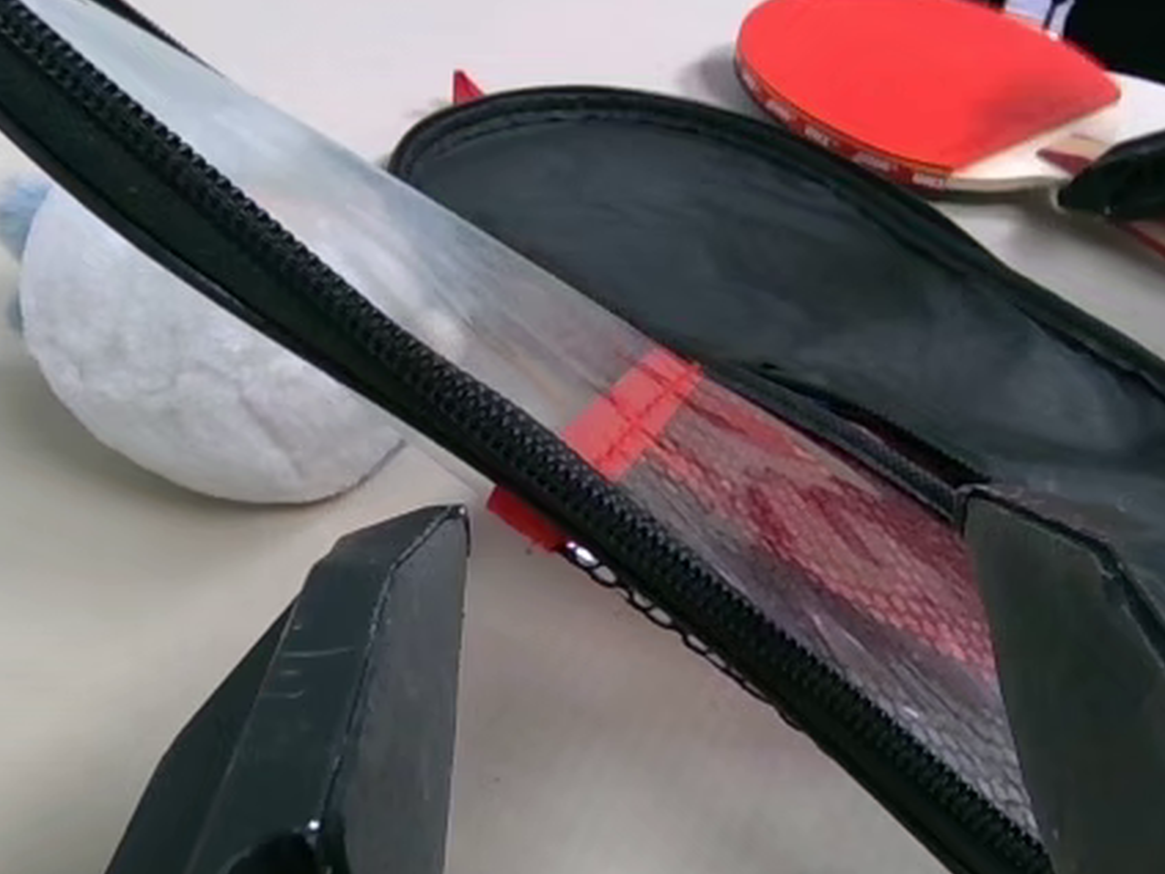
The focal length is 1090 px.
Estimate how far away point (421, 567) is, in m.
0.086
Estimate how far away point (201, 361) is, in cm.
16.2
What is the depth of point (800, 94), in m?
0.416
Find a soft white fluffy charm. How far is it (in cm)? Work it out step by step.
Location: (174, 383)
Endpoints: (19, 272), (337, 493)
Size in the image = √((337 - 19)² + (493 - 272)²) = 387 px
True size ≈ 6.1 cm
Depth = focal length × true size / size in the image = 1090 × 6.1 / 387 = 17.2 cm
